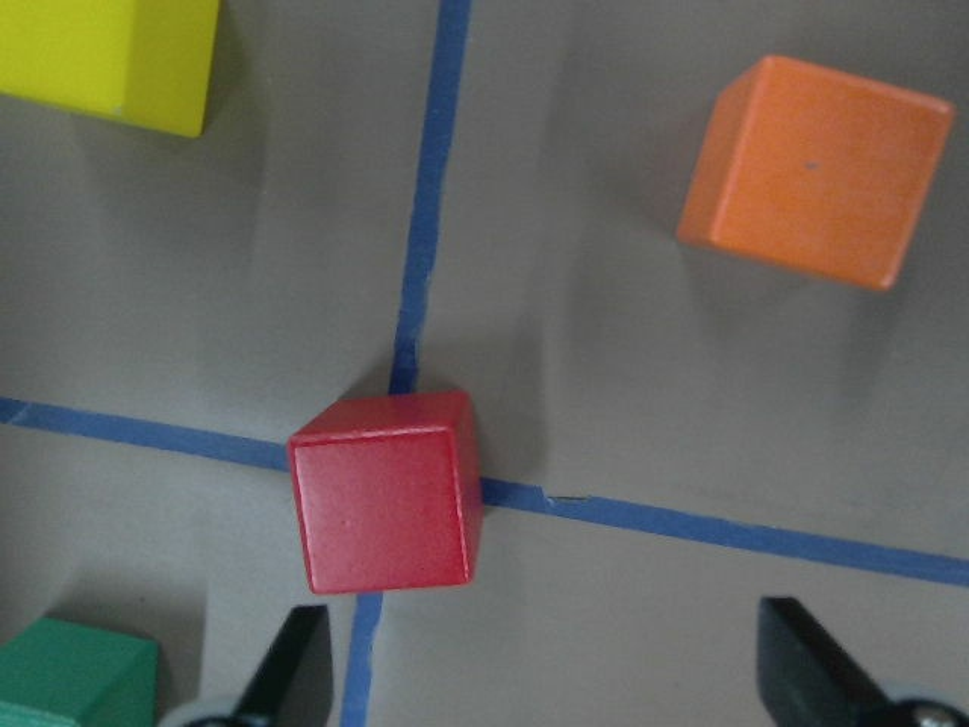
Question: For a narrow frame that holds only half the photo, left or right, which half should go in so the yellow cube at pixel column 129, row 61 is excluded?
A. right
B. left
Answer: A.

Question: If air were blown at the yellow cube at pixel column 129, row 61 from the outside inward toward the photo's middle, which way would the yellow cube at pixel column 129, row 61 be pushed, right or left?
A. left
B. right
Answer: B.

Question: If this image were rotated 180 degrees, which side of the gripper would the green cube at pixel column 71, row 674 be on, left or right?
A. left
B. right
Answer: B.

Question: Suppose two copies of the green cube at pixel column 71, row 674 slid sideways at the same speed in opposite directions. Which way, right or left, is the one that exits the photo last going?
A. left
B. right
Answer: B.

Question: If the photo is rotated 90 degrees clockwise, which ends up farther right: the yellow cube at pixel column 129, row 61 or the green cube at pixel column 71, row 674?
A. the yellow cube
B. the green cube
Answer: A.

